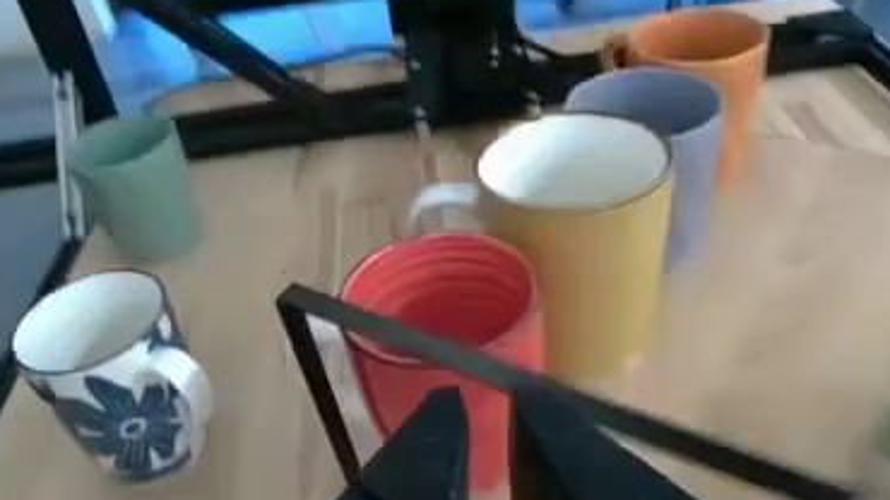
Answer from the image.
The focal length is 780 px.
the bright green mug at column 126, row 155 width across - 3 inches
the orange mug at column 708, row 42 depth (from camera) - 21 inches
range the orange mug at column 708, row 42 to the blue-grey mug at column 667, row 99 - 4 inches
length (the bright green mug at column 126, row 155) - 5 inches
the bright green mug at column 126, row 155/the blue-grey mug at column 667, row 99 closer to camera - The blue-grey mug
